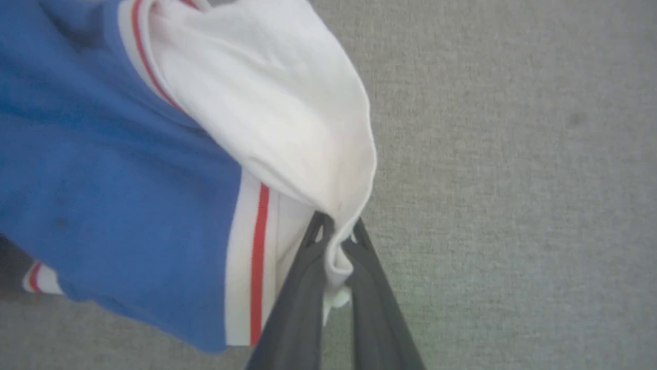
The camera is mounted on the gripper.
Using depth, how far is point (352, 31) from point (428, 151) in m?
Close to 0.070 m.
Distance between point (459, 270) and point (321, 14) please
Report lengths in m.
The distance is about 0.136 m.
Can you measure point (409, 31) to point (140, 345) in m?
Somewhere around 0.191 m.
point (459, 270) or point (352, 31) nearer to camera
That would be point (459, 270).
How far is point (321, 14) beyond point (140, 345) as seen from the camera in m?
That's about 0.020 m.
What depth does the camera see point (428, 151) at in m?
I'd say 0.111 m.
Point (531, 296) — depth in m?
That's 0.104 m.
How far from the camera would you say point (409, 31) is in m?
I'd say 0.125 m.
